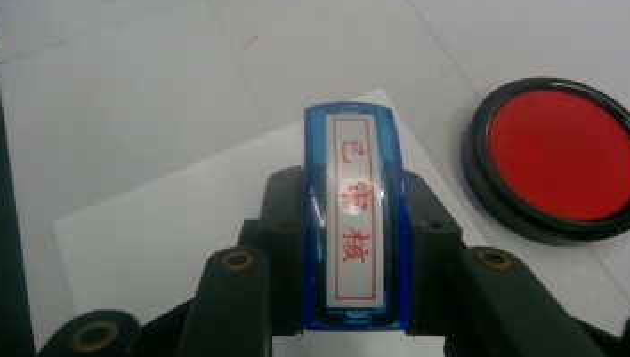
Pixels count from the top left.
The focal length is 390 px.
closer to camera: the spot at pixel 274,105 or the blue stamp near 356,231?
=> The blue stamp near 356,231.
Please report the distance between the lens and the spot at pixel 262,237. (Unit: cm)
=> I'd say 7.5 centimeters.
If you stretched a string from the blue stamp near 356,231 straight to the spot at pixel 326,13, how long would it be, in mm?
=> It comes to 146 millimeters.
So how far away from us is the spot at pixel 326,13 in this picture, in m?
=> Maybe 0.192 meters.
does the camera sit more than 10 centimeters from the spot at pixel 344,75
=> Yep.
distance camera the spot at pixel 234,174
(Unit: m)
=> 0.158 meters, roughly.
